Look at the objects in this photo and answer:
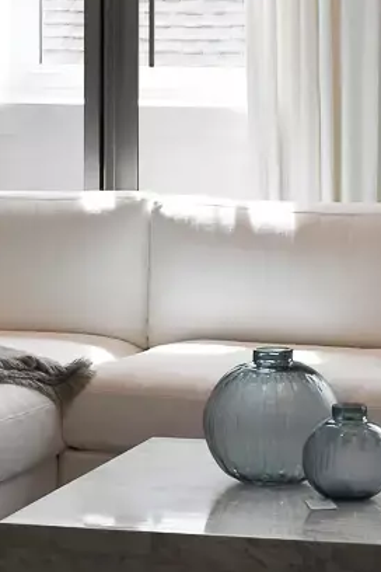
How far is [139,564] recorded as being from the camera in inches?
118

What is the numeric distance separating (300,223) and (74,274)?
1.89 ft

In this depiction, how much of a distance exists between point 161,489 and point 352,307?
4.34ft

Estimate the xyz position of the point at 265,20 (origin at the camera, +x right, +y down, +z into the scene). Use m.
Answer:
(0.21, -0.75, 5.27)

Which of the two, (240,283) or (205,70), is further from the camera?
(205,70)

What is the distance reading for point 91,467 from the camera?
4100mm

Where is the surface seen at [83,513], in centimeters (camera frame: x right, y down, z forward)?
(-18, 37, 311)

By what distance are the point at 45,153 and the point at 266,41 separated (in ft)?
2.61

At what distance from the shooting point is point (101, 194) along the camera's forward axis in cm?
472

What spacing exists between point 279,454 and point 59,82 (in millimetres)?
2700

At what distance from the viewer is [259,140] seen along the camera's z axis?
209 inches

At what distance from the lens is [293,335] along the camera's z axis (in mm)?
4509

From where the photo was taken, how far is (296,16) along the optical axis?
524cm

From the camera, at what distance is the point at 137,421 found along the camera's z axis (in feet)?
13.1

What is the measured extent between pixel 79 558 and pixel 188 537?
0.19 meters

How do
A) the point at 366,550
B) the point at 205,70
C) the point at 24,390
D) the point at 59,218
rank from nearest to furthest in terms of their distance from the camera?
1. the point at 366,550
2. the point at 24,390
3. the point at 59,218
4. the point at 205,70

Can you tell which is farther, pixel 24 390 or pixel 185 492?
pixel 24 390

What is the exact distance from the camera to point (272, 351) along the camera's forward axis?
3257mm

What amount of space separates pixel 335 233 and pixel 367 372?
551mm

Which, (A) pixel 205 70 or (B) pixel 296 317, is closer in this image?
(B) pixel 296 317

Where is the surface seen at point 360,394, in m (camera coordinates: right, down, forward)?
(0.35, 0.23, 3.88)

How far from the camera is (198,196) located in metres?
4.79

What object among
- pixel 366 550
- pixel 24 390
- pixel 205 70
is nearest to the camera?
pixel 366 550
